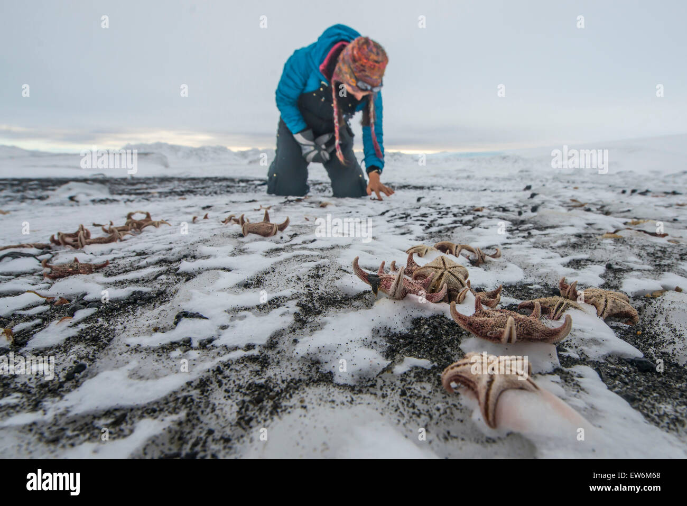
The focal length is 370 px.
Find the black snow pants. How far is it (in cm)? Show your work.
Pixel: (297, 166)
Endpoints: (304, 194), (327, 86)
Size in pixels = √((327 − 304)² + (194 − 86)²) = 110 px
Physical size ≈ 62.0 cm
Depth = focal length × physical size / size in pixels = 370 × 62.0 / 110 = 208.5 cm
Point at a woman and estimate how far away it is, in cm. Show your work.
Pixel: (329, 116)
Endpoints: (304, 194), (344, 26)
Size in pixels = √((344 − 304)² + (194 − 26)²) = 173 px
Physical size ≈ 87.6 cm
Depth = focal length × physical size / size in pixels = 370 × 87.6 / 173 = 187.4 cm
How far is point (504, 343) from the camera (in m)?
0.701
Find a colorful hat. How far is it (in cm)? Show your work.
Pixel: (360, 70)
Endpoints: (345, 162), (364, 37)
Size in pixels = √((364 − 345)² + (162 − 37)²) = 126 px
Physical size ≈ 52.4 cm
Depth = focal length × physical size / size in pixels = 370 × 52.4 / 126 = 153.9 cm
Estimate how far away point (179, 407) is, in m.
0.636
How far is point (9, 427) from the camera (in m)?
0.612
